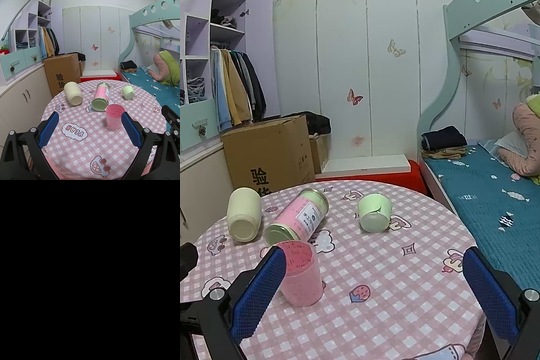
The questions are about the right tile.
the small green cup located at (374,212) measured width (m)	0.058
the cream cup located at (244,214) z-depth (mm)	356
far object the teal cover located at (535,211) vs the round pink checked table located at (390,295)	teal cover
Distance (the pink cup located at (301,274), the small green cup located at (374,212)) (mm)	171
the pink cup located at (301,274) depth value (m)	0.228
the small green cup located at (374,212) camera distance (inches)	14.4
